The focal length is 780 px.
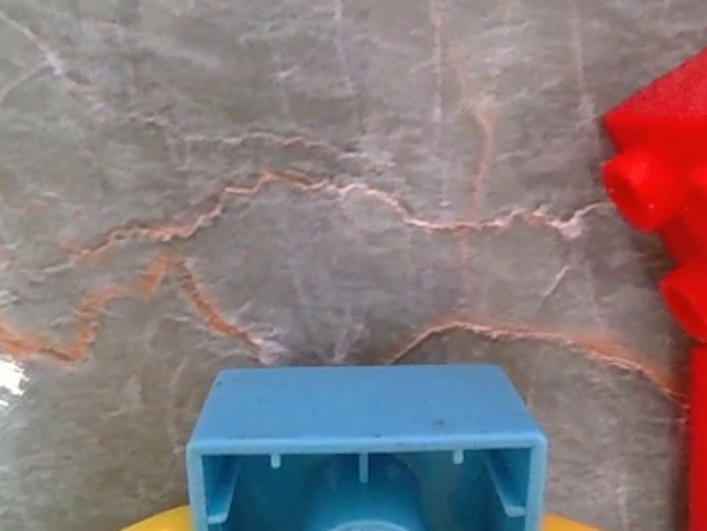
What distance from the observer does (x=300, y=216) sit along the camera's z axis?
0.298 feet

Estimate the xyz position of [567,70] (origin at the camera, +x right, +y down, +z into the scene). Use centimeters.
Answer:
(2.5, -2.3, 9.2)

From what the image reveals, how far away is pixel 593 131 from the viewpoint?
9.4cm

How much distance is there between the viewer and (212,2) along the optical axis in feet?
0.279

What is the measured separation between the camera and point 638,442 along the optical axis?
0.339 ft

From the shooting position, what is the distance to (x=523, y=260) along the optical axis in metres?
0.096

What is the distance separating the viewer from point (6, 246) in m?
0.087

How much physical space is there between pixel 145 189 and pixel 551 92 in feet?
0.160

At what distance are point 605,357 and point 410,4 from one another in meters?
0.050

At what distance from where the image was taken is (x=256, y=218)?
0.296 ft

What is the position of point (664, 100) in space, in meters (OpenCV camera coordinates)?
(0.034, -0.018, 0.085)

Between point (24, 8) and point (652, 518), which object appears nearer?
point (24, 8)

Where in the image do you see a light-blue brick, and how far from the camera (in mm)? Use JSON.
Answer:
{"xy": [369, 464], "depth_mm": 77}

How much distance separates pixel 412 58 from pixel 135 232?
0.122 feet

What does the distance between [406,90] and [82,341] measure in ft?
0.155

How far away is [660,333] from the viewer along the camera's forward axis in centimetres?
10.1

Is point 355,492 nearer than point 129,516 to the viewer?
Yes
